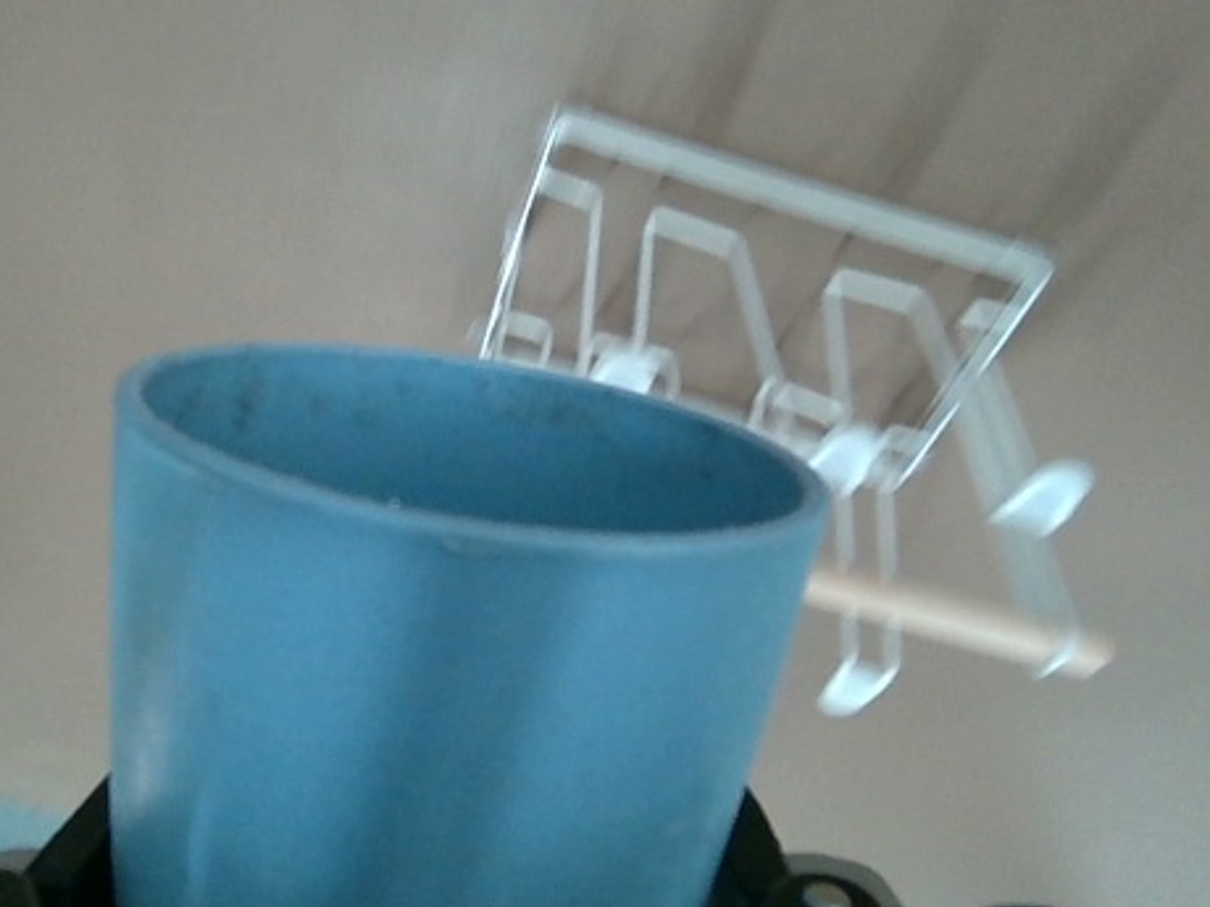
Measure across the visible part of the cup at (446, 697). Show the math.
Actual span ≈ 7.0 cm
Opposite edges: (111, 697), (772, 697)
Span in the image = 772 - 111 = 661 px
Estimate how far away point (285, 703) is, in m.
0.089
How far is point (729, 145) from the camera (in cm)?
43.8
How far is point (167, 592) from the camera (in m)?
0.094
